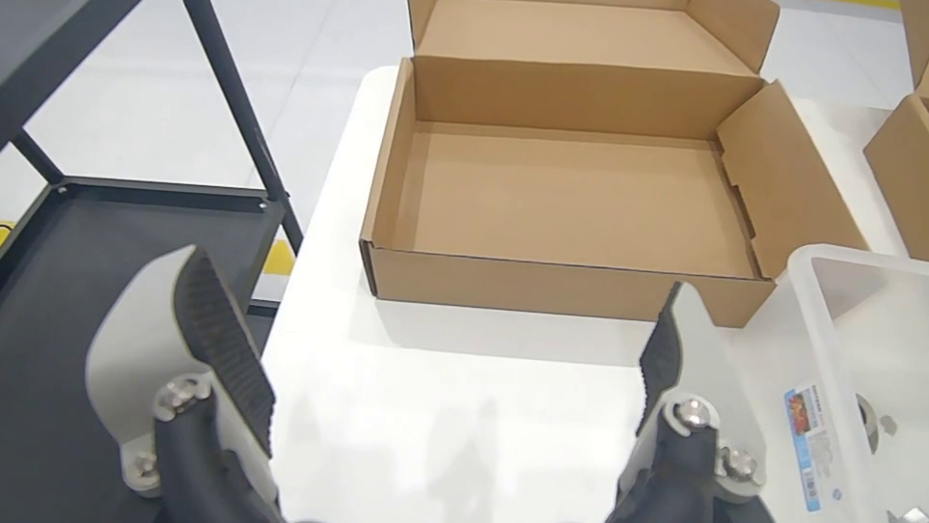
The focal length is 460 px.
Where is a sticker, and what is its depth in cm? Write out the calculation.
Location: (821, 468)
Edge pixels: (803, 386), (828, 502)
Apparent span = sqrt((828 - 803)^2 + (502 - 386)^2) = 119 px
Real span ≈ 5.6 cm
Distance = focal length * real span / apparent span = 460 * 5.6 / 119 = 21.6 cm
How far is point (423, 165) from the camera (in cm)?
41.8
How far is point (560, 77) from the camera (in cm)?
40.2
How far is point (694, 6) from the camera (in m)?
0.514
